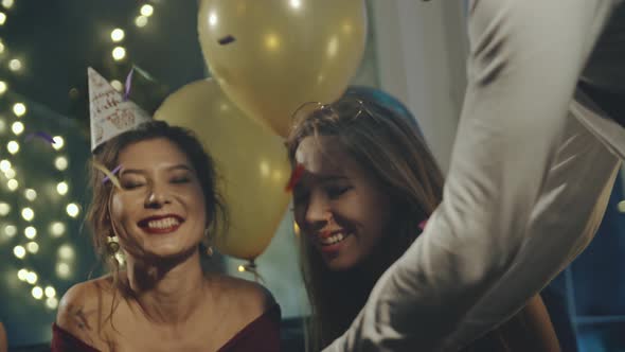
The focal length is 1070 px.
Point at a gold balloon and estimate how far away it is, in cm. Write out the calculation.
Pixel: (235, 164)
Edge pixels: (197, 82), (269, 241)
Apparent size = √((269 − 197)² + (241 − 82)²) = 175 px
Physical size ≈ 29.0 cm
Distance = focal length × physical size / apparent size = 1070 × 29.0 / 175 = 177.3 cm
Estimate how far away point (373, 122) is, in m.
1.698
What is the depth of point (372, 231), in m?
1.694
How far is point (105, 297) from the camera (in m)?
1.828
